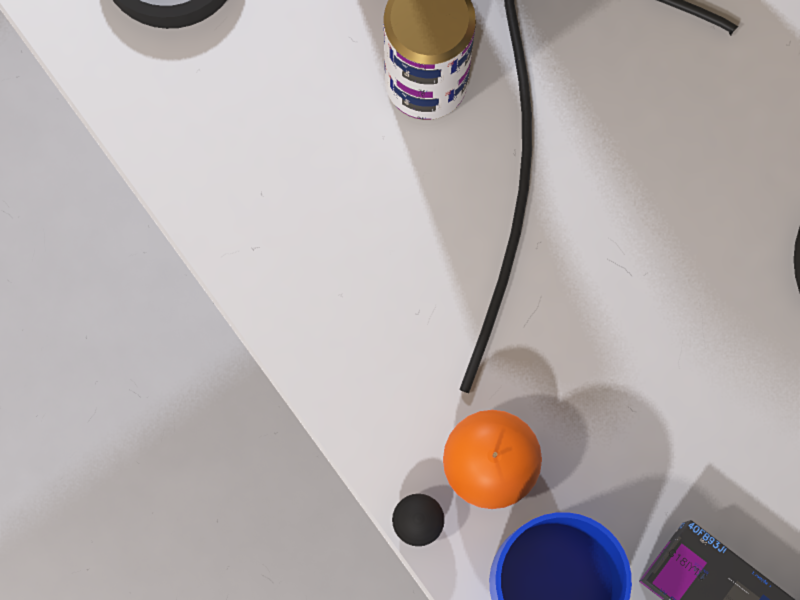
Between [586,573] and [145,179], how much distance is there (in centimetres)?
37.1

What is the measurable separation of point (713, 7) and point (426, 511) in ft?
1.234

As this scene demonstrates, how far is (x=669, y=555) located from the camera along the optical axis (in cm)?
115.2

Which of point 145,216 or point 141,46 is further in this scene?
point 145,216

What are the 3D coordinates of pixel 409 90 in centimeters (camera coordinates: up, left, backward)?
(12.7, -0.6, -117.0)

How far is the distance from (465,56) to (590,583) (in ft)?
1.082

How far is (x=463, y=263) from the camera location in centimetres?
121.9

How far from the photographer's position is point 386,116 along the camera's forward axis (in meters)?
1.234

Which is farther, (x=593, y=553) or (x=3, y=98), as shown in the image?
(x=3, y=98)

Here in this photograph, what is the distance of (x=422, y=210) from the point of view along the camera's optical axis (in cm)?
122.4

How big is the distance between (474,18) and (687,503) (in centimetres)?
32.9

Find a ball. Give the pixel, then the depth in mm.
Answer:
(418, 520), 1161 mm

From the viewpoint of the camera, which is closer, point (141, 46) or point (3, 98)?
point (141, 46)

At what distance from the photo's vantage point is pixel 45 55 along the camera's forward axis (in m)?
1.241

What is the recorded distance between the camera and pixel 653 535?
1.191 m

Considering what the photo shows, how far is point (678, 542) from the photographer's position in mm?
1154

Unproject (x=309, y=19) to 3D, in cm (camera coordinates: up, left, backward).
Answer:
(18.1, 5.8, -124.5)

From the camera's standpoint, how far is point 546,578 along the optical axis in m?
1.183
